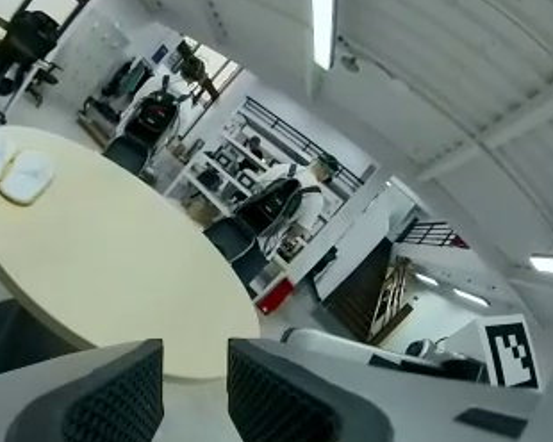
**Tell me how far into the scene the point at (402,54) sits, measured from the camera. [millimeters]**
About 2270 millimeters.

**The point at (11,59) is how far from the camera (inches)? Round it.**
52 inches or so.

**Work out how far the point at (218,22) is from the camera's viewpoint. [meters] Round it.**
3.86 meters or so.

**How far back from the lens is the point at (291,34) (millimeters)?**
The point at (291,34) sits about 3126 millimeters away.

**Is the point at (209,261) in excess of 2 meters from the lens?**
No

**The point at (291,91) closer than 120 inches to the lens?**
No

